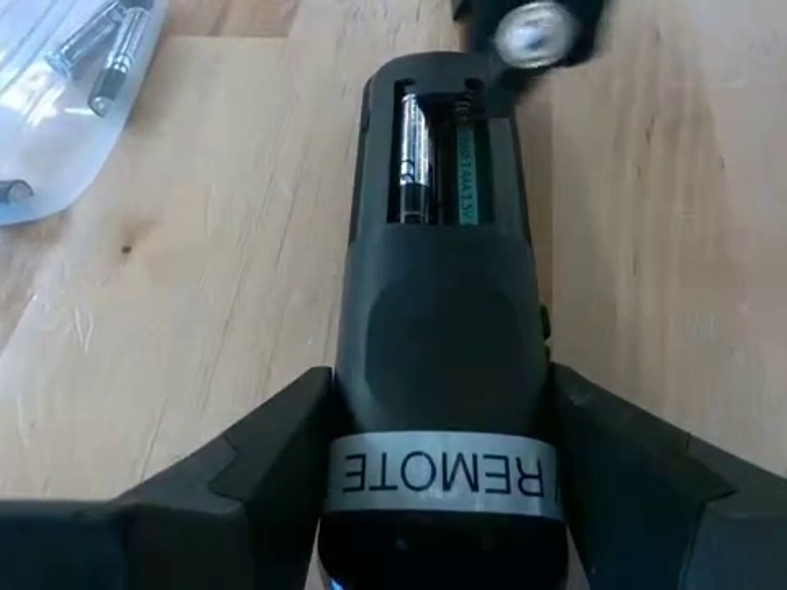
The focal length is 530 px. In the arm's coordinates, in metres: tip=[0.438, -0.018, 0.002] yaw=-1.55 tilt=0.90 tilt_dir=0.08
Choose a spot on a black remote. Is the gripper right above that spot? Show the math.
Black remote: pixel (445, 312)
Spot straight below the gripper: (433, 391)
Offset right in the picture ≈ 0.003 m
Offset up in the picture ≈ 0.009 m
Picture right, in the arm's axes = (cos(yaw), sin(yaw)) = (cos(-1.55), sin(-1.55)) = (0.021, -1.000)
Picture up, in the arm's axes = (-sin(yaw), cos(yaw)) = (1.000, 0.021)
Move = offset right × picture right + offset up × picture up = 0.003 × (0.021, -1.000) + 0.009 × (1.000, 0.021) = (0.009, -0.003) m
Goal = tip + move = (0.438, -0.018) + (0.009, -0.003) = (0.447, -0.021) m
Length of the move = √(0.009² + (-0.003)²) = 0.009 m
Lined up (within 0.02 m)? 0.009 < 0.02, so yes
